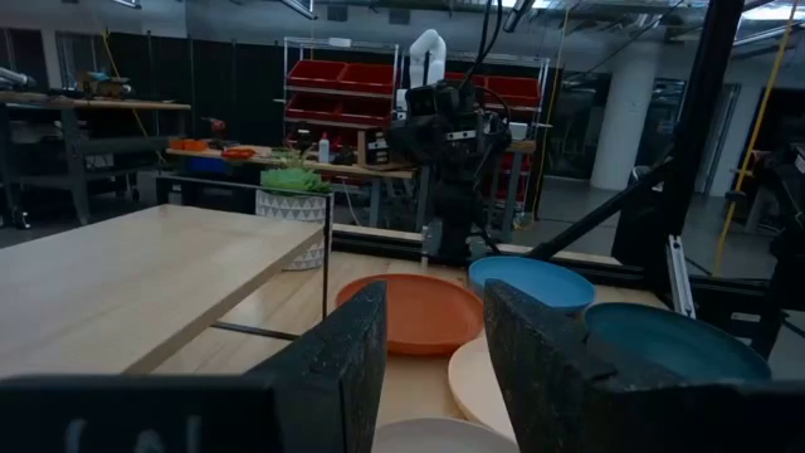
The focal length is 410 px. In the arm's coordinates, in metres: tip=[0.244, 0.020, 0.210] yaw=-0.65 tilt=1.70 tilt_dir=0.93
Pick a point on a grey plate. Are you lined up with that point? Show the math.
Grey plate: pixel (420, 434)
Going straight down, the gripper lands: below the picture
Gap right in the picture ≈ 0.022 m
Gap up in the picture ≈ 0.202 m
Picture right, in the arm's axes = (cos(yaw), sin(yaw)) = (cos(-0.65), sin(-0.65)) = (0.796, -0.605)
Picture up, in the arm's axes = (-sin(yaw), cos(yaw)) = (0.605, 0.796)
Move = gap right × picture right + gap up × picture up = 0.022 × (0.796, -0.605) + 0.202 × (0.605, 0.796) = (0.140, 0.147) m
Target = tip + move = (0.244, 0.020) + (0.140, 0.147) = (0.384, 0.167) m
Distance to move = √(0.140² + 0.147²) = 0.203 m
Lined up (within 0.02 m)? 0.203 ≥ 0.02, so no
